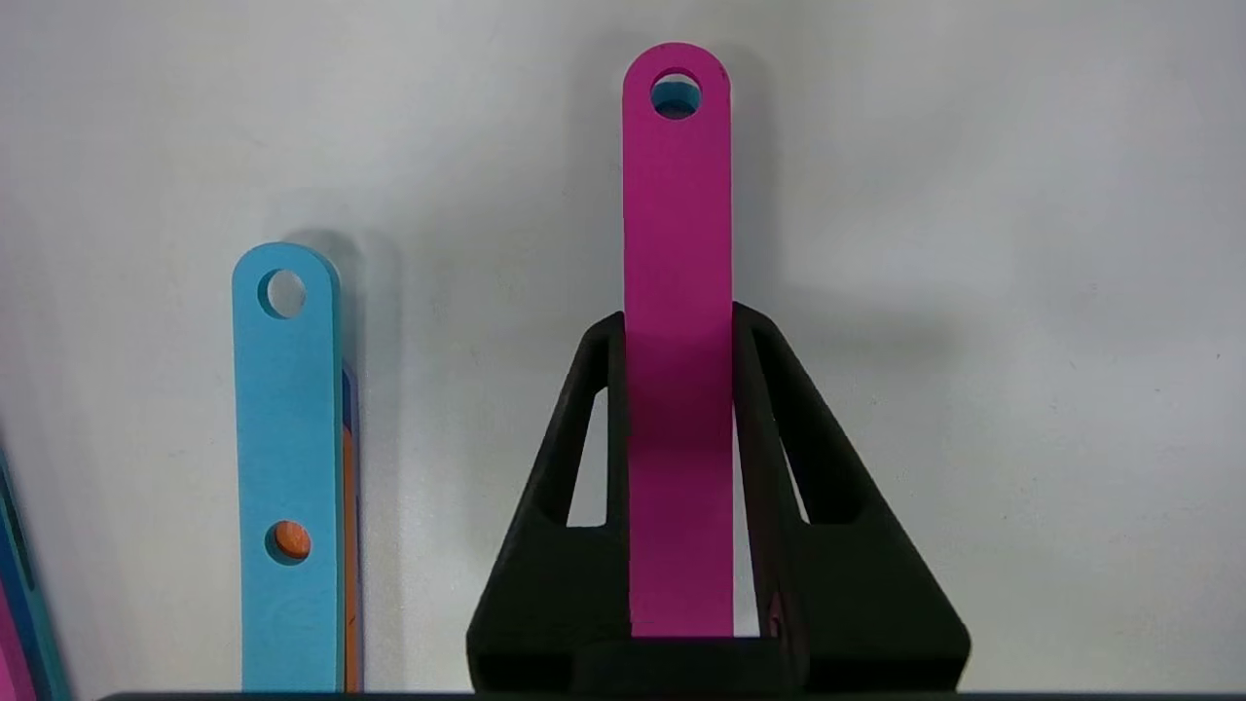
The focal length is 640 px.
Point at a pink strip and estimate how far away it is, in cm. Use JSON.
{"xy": [677, 244], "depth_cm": 11.4}
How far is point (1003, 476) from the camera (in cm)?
13.1
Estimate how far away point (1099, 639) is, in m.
0.133
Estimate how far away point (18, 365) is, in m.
0.138
